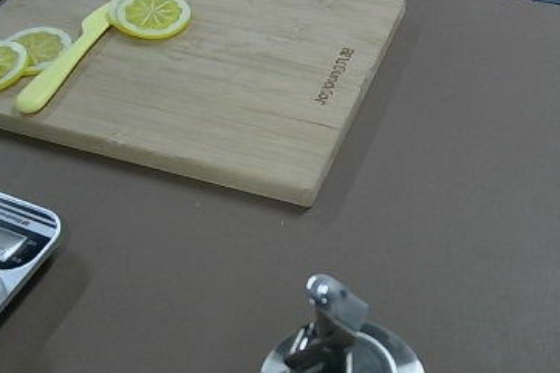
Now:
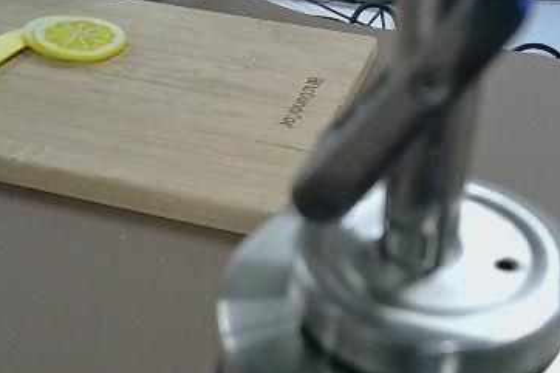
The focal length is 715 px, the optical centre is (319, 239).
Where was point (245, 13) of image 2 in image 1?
out of view
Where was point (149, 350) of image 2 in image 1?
[220, 298]
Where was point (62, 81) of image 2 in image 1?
[143, 60]
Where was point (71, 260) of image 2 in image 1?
[162, 226]
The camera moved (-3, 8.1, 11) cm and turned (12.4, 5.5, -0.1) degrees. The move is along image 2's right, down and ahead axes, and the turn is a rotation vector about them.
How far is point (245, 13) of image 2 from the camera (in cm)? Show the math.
In image 1: out of view, so can't triangulate
Depth ≈ 57.7 cm
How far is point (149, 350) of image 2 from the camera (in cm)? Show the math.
In image 1: (220, 298)
Lens distortion: small
Corrected for the turn = (220, 298) rotated by (-12.4, -5.5, 0.1) degrees = (142, 462)
Parallax in y = 462 − 350 = 112 px
Pixels from centre = 462 − 239 = 223 px
Depth = (focal length × move down − pixels from centre × move ahead) / parallax = (715 × 8.1 − 223 × 11) / 112 = (5791.5 − 2453) / 112 = 3338.5 / 112 = 29.8 cm
